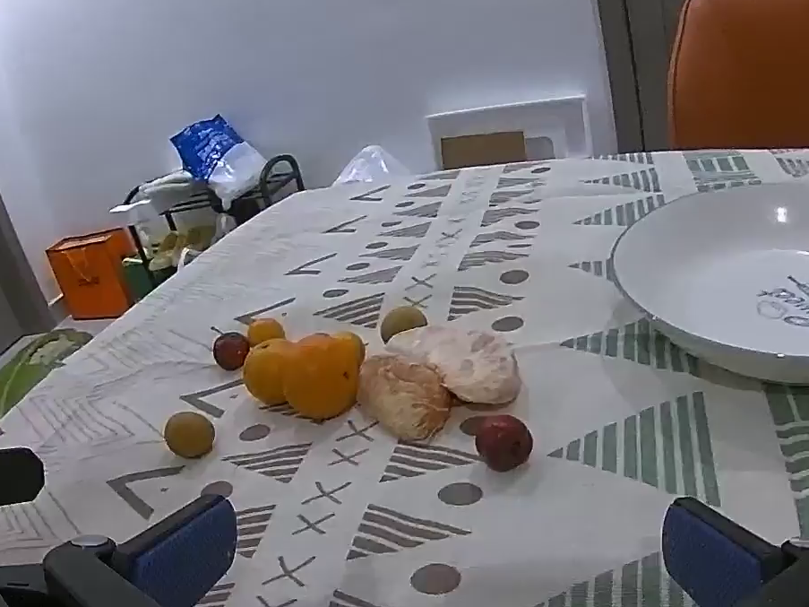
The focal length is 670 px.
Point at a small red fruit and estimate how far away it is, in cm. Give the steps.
Location: (503, 442)
Edges: (487, 417), (519, 465)
Size in the image = sqrt((519 - 487)^2 + (465 - 417)^2) = 58 px
Physical size ≈ 2.5 cm
Distance from the camera = focal length * physical size / size in the image = 670 * 2.5 / 58 = 28.9 cm
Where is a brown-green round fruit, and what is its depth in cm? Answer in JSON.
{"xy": [190, 434], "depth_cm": 33.9}
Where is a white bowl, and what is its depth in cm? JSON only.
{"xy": [787, 284], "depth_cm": 35.9}
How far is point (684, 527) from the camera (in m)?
0.12
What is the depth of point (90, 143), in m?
2.25
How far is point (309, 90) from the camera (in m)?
1.93
